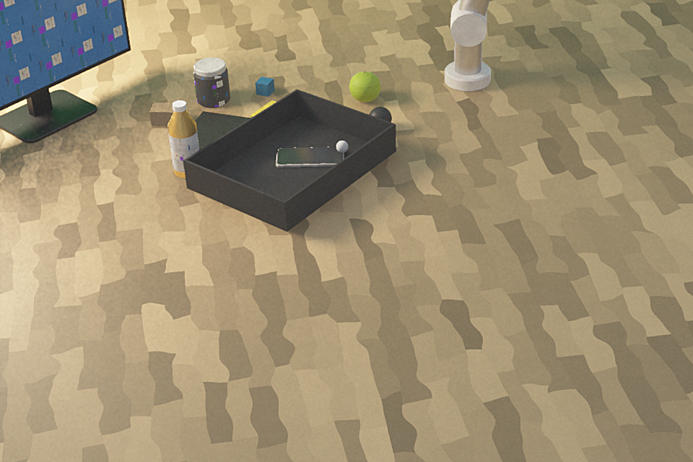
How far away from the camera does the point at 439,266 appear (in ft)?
8.277

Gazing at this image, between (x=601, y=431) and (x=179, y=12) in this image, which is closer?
(x=601, y=431)

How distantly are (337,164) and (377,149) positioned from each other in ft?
0.494

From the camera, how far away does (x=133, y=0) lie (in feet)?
11.968

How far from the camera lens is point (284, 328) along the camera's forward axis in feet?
7.811

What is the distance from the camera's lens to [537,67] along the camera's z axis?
10.536ft

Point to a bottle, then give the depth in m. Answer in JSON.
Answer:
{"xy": [182, 136], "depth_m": 2.772}

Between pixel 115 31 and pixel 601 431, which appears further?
pixel 115 31

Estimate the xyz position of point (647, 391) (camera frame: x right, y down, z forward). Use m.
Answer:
(0.539, 0.288, 2.198)

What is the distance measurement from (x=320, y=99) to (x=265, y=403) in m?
0.985

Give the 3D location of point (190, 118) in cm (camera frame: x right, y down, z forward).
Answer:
(-35.4, -25.6, 277.6)

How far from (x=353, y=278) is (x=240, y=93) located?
0.844m

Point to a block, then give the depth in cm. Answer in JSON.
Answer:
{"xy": [265, 86], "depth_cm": 312.1}

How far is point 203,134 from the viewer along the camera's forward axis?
2.950m

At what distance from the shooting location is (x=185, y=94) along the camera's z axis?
3.164 metres

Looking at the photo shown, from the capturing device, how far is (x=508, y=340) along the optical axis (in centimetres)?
232.6

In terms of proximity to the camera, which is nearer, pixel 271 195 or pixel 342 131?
pixel 271 195

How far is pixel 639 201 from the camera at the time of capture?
268.8cm

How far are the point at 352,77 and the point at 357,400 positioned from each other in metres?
1.109
